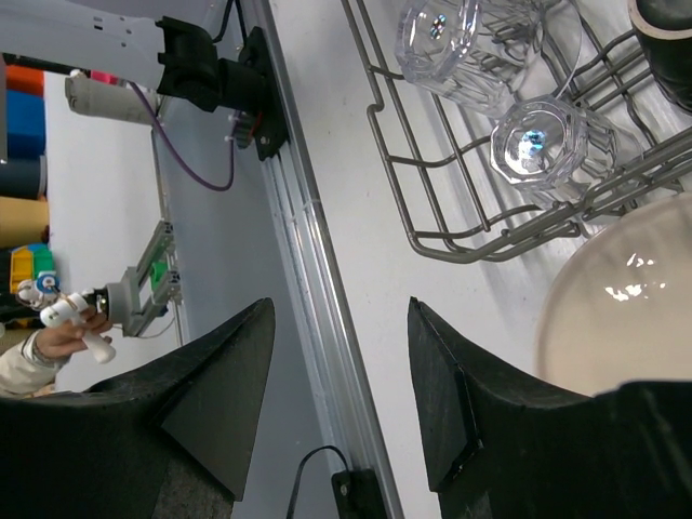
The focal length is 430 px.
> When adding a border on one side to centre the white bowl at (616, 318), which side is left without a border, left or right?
left
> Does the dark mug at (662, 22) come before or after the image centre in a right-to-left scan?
before
